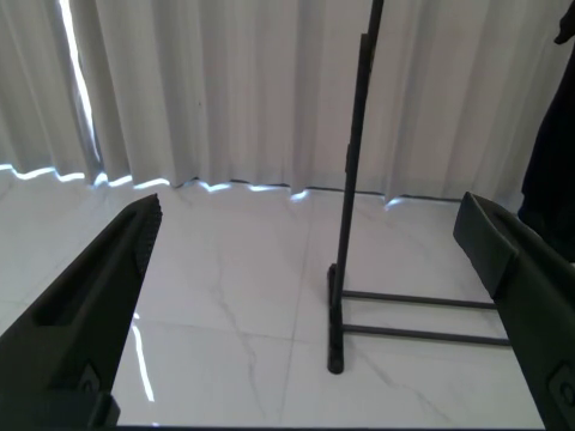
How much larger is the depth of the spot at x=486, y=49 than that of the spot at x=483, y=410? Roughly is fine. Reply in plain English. 49 cm behind.
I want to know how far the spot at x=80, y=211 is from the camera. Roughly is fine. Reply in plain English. It's about 155 cm away.
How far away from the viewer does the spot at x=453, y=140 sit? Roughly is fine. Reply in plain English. Looks like 158 cm.
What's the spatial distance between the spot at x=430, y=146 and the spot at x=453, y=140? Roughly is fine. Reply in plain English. Roughly 9 cm in a straight line.
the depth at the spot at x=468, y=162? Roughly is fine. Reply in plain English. It's about 163 cm away.
